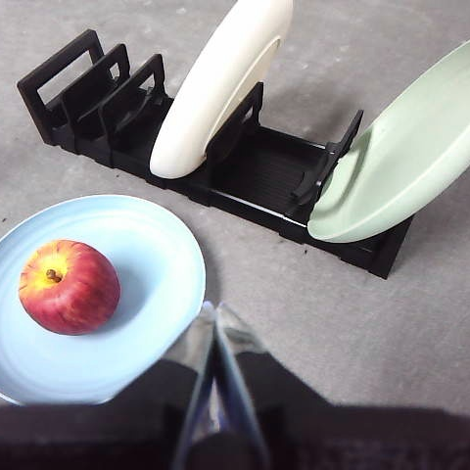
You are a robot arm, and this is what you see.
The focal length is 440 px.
To spot the blue plate located at (29,364) near the end of an edge-to-edge sweep of the photo, should the sweep begin at the left or right edge?
right
If the camera pans steadily, which direction, left or right, makes the apple drop out of view soonest?
right
Would nudging the camera rightward bring the blue plate located at (29,364) closer to the middle of the view?
no
